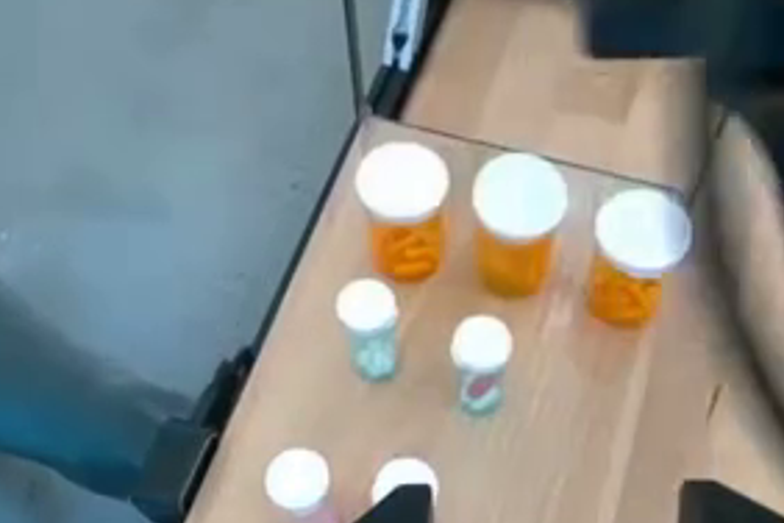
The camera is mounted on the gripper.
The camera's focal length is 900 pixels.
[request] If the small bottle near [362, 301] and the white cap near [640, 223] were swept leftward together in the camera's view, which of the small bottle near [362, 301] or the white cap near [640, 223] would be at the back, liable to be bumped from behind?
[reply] the white cap
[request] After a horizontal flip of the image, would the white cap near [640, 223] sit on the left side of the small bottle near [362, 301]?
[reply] yes
